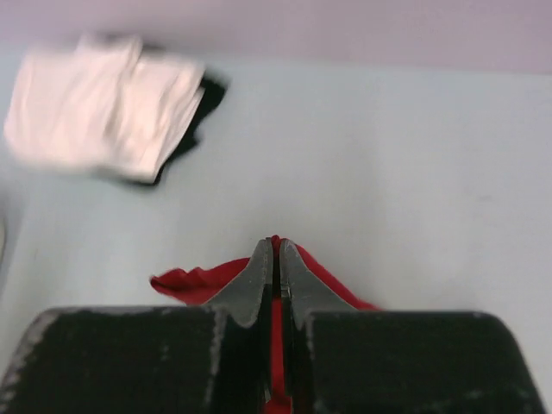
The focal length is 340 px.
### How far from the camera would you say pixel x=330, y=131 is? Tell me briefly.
Roughly 55.2 cm from the viewpoint.

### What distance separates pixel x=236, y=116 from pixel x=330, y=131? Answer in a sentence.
The distance is about 16.3 cm.

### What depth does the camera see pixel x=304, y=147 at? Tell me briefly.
Depth: 54.5 cm.

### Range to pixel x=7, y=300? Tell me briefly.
Roughly 49.3 cm from the viewpoint.

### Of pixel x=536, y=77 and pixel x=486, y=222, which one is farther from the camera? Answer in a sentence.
I think pixel x=536, y=77.

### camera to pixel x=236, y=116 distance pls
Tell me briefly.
Maybe 57.0 cm.

